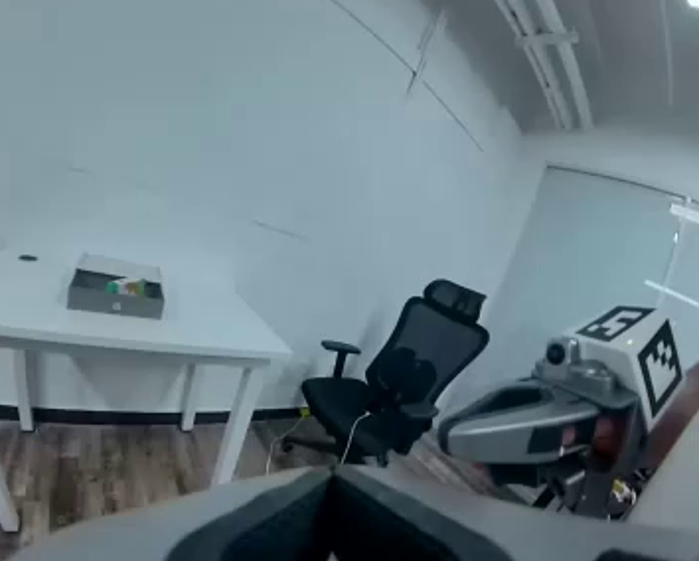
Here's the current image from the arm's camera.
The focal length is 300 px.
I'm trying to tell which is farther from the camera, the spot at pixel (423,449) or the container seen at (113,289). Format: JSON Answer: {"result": "spot at pixel (423,449)"}
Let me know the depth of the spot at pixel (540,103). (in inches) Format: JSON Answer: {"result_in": 81.7}
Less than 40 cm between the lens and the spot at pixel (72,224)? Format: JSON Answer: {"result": false}
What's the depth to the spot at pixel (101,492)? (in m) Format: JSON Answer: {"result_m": 0.672}
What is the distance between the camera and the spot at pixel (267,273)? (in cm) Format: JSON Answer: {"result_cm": 127.0}
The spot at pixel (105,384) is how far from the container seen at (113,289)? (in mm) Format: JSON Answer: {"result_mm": 688}
